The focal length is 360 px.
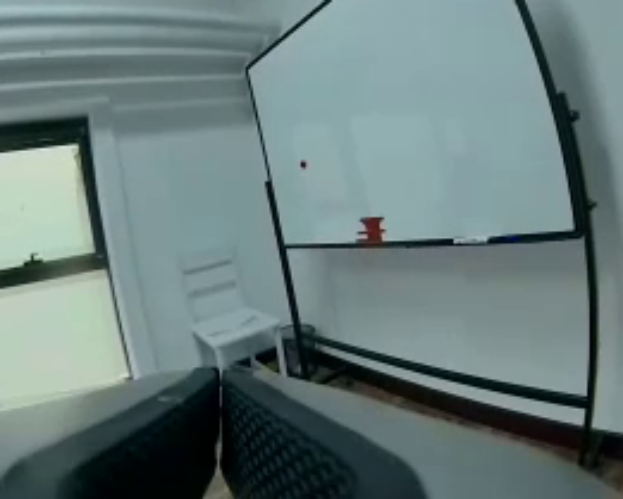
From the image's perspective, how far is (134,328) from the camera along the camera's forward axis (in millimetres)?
1841

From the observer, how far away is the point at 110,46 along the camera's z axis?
1.489m

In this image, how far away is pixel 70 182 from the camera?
6.018 ft

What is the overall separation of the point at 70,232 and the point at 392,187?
1.821 metres

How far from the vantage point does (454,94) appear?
0.963 meters

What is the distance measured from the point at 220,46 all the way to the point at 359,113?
3.912 feet

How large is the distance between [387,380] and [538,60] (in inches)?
61.68

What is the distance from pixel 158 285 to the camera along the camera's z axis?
1930mm

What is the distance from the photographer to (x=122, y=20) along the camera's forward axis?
1.299 meters

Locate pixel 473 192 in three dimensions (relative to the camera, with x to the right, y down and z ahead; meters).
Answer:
(0.459, -0.148, 1.007)

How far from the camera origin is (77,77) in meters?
1.593

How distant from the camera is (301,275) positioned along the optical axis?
2.227 meters

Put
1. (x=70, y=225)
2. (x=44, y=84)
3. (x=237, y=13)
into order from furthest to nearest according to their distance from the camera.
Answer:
(x=237, y=13) > (x=70, y=225) > (x=44, y=84)

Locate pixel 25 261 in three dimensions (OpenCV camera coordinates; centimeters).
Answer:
(-163.3, 13.3, 169.1)

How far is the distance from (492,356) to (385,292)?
1.797 ft

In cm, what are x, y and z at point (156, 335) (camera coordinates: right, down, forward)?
(-85.2, 51.2, 192.3)

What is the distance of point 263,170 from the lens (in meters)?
2.363

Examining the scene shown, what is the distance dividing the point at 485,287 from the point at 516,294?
0.119 metres

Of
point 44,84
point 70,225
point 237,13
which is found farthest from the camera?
point 237,13

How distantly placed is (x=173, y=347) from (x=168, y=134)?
1.267 m

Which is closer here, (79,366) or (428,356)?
(428,356)

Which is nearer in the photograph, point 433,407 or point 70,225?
point 433,407

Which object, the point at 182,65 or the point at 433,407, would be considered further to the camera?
the point at 182,65
